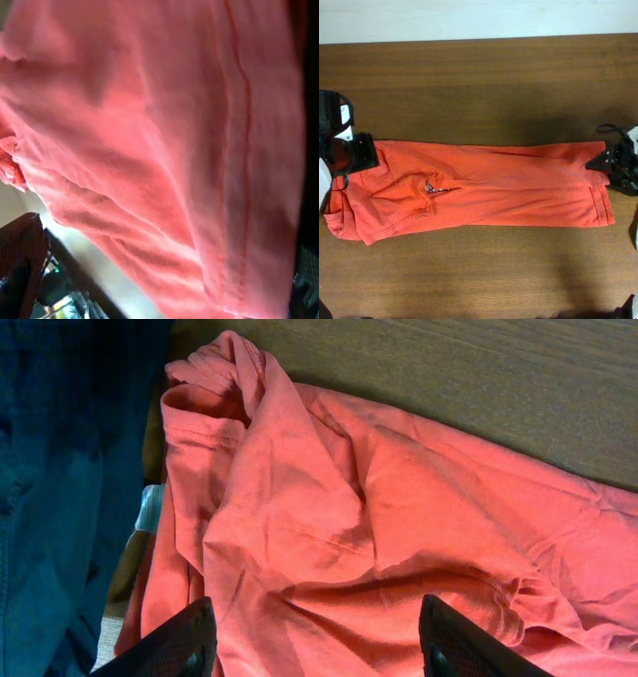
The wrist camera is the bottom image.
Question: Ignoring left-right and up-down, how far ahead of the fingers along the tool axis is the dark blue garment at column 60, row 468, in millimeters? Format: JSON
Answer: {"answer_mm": 74}

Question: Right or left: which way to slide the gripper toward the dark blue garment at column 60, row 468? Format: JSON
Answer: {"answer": "left"}

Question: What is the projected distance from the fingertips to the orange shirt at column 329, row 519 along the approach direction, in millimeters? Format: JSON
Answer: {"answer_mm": 112}

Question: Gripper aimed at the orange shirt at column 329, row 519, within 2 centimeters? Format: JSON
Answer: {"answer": false}

